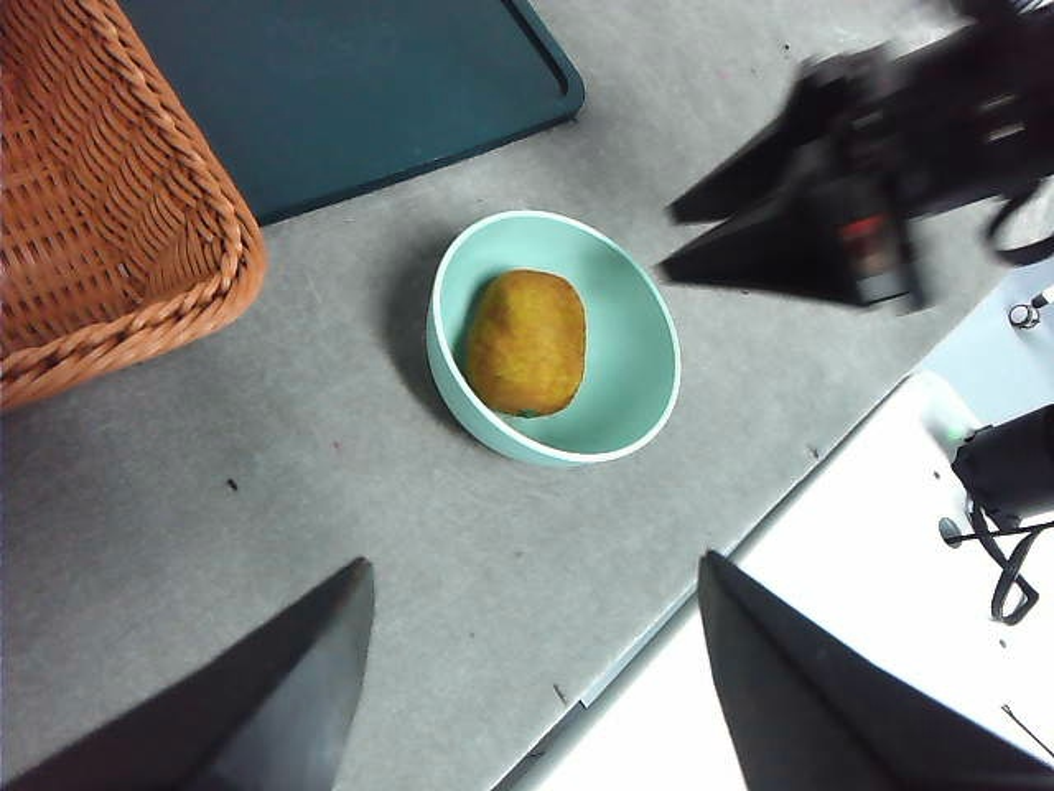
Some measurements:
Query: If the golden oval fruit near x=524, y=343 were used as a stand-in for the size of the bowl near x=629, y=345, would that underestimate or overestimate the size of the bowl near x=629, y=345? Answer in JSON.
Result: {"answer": "underestimate"}
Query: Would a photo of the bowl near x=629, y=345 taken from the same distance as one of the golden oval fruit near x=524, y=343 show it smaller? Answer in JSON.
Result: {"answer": "no"}
